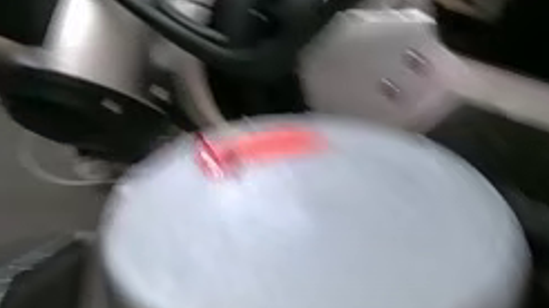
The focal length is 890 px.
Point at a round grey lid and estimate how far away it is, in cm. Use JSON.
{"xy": [304, 253], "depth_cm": 9.4}
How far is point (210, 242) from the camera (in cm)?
9.5
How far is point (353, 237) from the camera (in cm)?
9.7
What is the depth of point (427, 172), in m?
0.116
